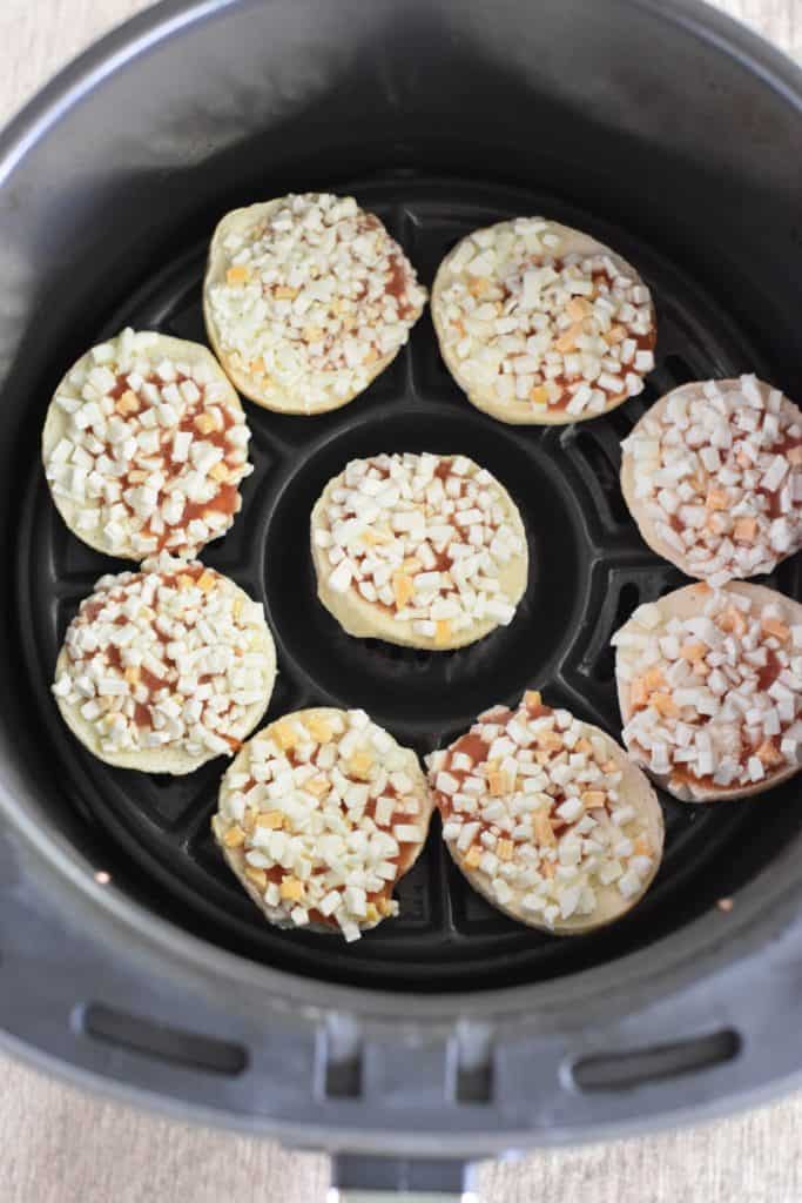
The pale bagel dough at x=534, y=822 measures 5.1 cm across.
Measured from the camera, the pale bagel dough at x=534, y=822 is 40.9 cm away.
